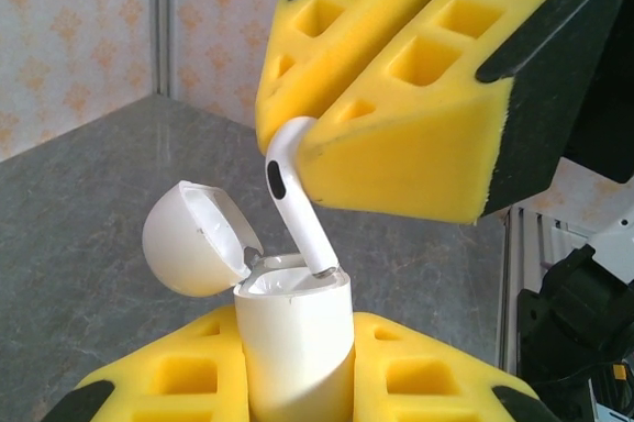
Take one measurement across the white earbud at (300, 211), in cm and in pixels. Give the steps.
Real size ≈ 3.0 cm
Endpoints: (286, 123), (310, 270)
Size in pixels = √((310 − 286)² + (270 − 123)²) = 149 px
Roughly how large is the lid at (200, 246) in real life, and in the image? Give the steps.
Real size ≈ 2.0 cm
Endpoints: (162, 196), (230, 286)
Size in pixels = √((230 − 162)² + (286 − 196)²) = 113 px
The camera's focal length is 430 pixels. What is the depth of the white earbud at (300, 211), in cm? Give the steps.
Distance = focal length × real size / size in pixels = 430 × 3.0 / 149 = 8.7 cm
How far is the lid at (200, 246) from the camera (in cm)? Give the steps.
Distance = focal length × real size / size in pixels = 430 × 2.0 / 113 = 7.6 cm
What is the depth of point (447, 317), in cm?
51.1
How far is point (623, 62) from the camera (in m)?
0.101
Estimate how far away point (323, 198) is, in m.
0.088
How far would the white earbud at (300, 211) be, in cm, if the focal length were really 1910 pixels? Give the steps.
Distance = focal length × real size / size in pixels = 1910 × 3.0 / 149 = 38.5 cm
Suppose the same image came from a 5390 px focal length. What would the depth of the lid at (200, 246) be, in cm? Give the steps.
Distance = focal length × real size / size in pixels = 5390 × 2.0 / 113 = 95.4 cm
